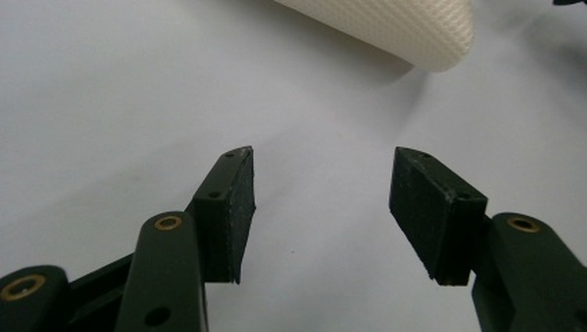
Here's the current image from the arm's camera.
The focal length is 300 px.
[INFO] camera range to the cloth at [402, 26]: 16.6cm
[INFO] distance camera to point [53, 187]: 12.7cm
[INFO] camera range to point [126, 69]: 15.9cm
